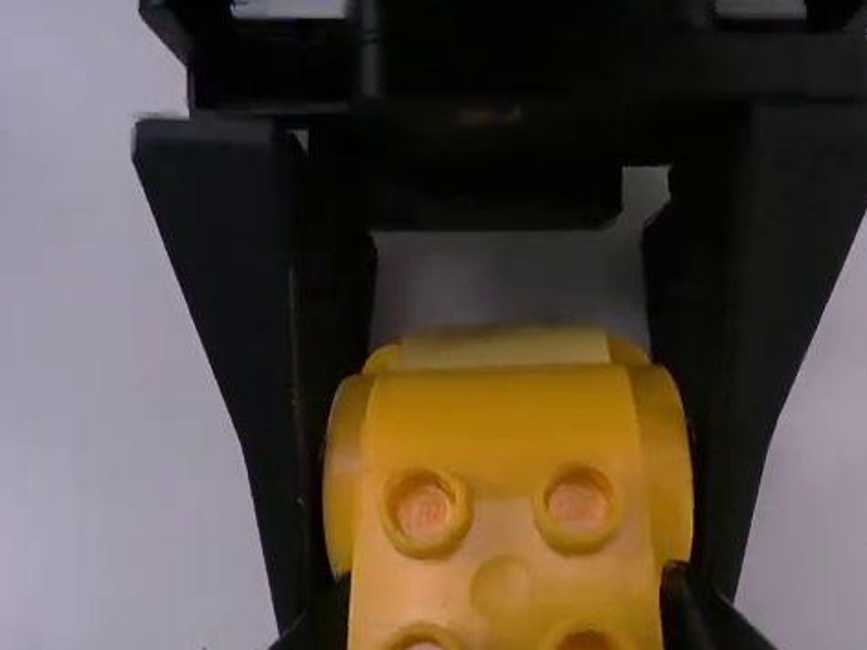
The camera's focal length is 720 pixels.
> Looking at this frame, how far are the fingertips from the yellow block at (509, 493), in metres? A rough figure will do.
0.02 meters.
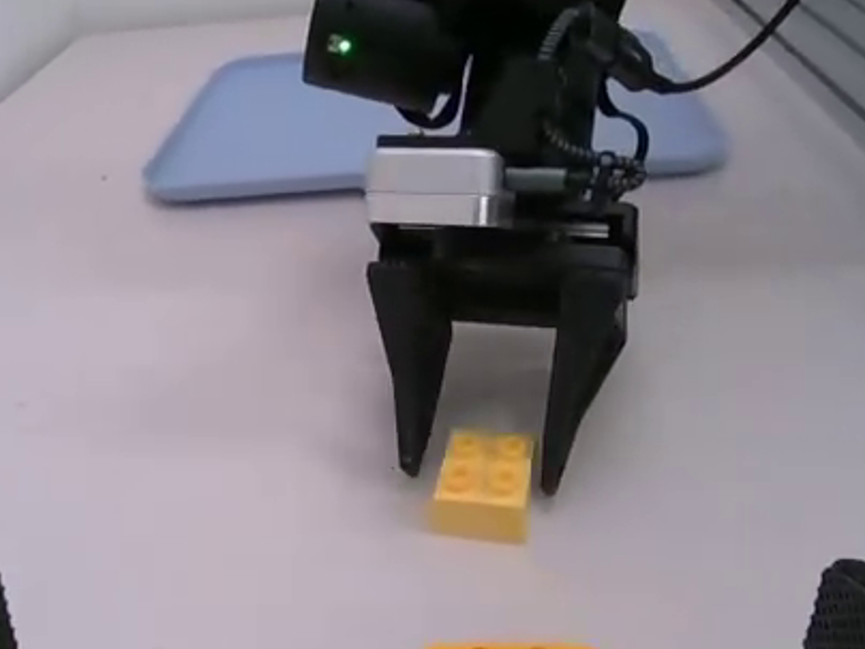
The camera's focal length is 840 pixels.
> Looking at this frame, how far are the fingertips from the small yellow block at (487, 468), in metres? A rough figure will do.
0.21 meters.
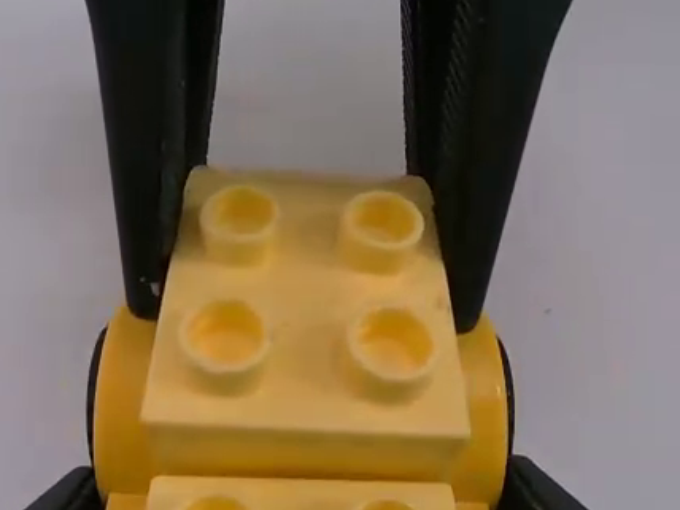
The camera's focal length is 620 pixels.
> Looking at this frame, how far are the fingertips from the block at (307, 363), in metres? A rough figure will do.
0.04 meters.
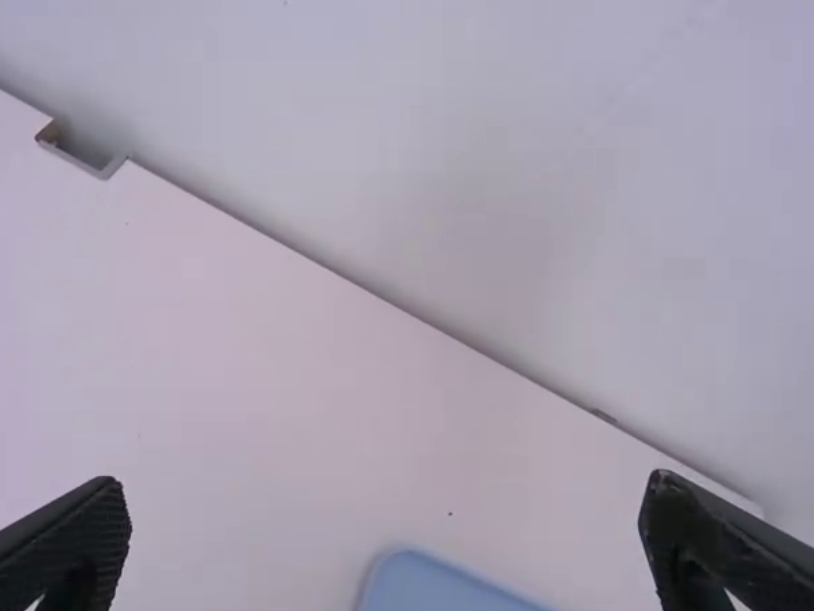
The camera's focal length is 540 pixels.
> Looking at this frame, how far are the fingertips from the blue tray at (415, 591), in metres? A rough figure will do.
0.35 meters.
